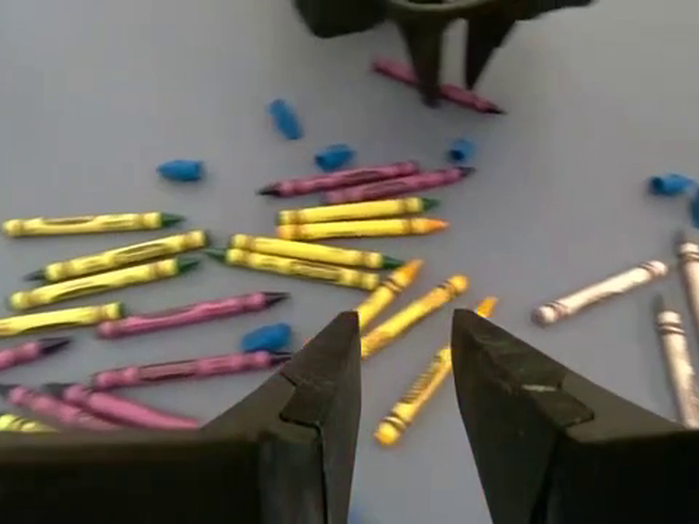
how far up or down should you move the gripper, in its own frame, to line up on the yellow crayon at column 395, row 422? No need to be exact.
down by 9 centimetres
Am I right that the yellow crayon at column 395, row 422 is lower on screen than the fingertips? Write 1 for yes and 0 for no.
1
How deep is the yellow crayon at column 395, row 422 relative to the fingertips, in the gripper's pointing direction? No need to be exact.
8 centimetres
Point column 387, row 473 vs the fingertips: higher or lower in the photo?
lower
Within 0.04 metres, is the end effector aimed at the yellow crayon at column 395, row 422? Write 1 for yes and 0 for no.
0
